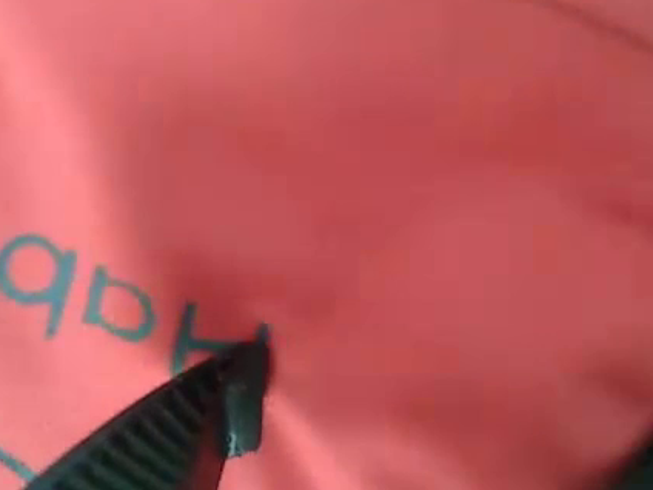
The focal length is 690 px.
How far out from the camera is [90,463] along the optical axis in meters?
0.094

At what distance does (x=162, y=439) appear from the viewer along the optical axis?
0.330 feet

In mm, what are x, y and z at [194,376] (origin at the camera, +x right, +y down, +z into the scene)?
(-22, 22, 117)

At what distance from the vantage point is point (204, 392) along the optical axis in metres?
0.114

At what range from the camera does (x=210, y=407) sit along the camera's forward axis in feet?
0.365

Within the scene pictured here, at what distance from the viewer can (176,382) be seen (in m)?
0.114

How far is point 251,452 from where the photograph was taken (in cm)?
12.3

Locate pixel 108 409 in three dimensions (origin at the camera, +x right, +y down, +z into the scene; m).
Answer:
(-0.041, 0.031, 0.131)

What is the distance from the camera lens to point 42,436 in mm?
131

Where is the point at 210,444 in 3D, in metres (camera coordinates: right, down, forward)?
(-0.018, 0.032, 0.109)

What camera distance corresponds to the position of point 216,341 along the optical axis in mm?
128

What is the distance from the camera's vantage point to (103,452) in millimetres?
96
